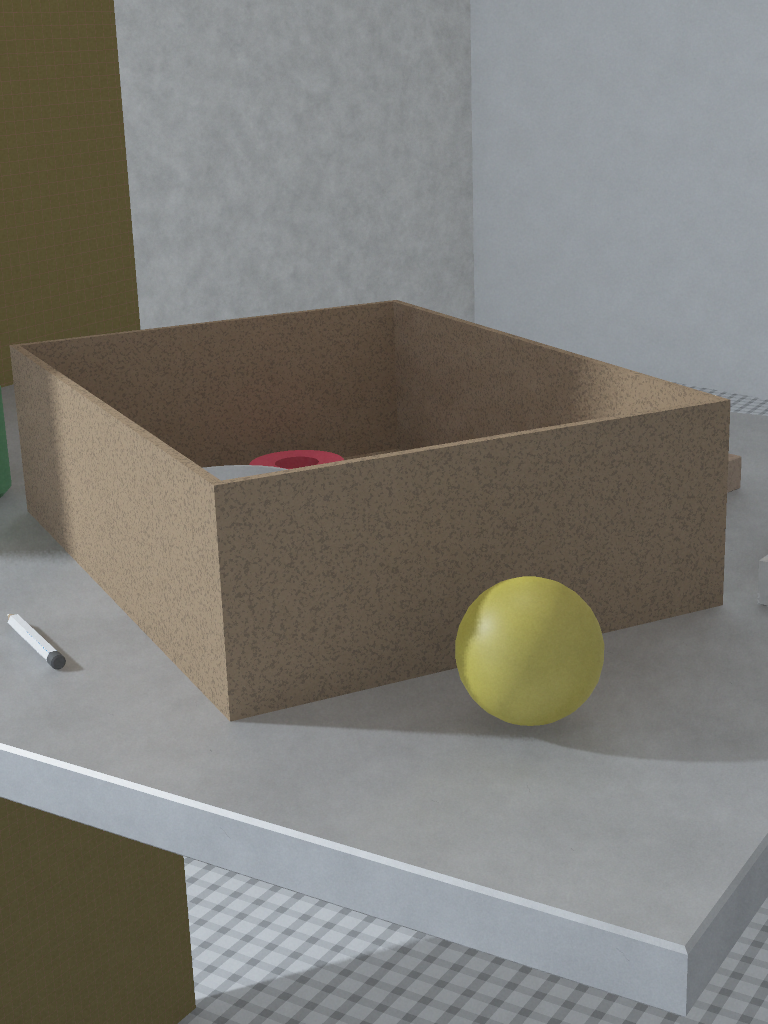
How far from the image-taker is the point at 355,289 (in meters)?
5.329

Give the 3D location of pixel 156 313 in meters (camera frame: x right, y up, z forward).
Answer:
(-0.724, 0.631, 4.808)

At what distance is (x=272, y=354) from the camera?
1.126 metres

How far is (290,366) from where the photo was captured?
3.724ft

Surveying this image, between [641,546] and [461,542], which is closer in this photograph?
[461,542]

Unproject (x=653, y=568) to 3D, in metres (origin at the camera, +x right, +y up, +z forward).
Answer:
(0.148, -0.031, 0.831)

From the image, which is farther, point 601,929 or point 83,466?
point 83,466

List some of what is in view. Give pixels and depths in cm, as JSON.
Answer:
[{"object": "ball", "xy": [529, 651], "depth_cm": 68.3}]

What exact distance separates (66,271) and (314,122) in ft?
12.119

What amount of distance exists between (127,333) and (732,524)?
0.440 m

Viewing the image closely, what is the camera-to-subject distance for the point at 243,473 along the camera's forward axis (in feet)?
3.455

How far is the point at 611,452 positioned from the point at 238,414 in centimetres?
40.2

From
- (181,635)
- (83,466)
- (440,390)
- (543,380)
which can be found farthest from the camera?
(440,390)

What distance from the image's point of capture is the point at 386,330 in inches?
45.82

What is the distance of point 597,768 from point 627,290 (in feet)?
15.136

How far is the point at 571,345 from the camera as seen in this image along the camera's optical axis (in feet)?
17.716

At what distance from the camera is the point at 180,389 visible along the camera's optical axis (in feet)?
3.610

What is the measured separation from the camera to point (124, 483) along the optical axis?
2.743 ft
